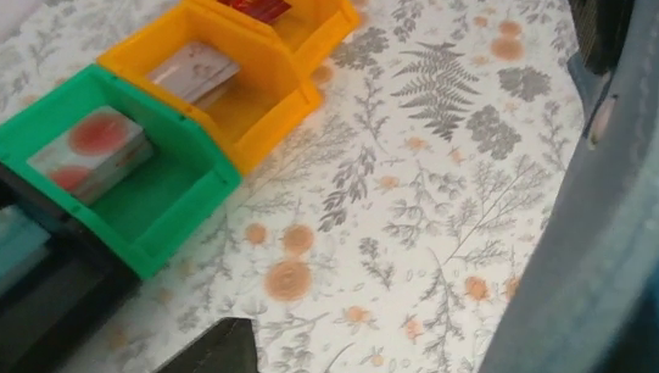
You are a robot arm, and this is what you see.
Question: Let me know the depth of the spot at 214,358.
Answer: approximately 78 mm

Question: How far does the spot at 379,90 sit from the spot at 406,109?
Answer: approximately 40 mm

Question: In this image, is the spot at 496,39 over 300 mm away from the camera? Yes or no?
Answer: yes

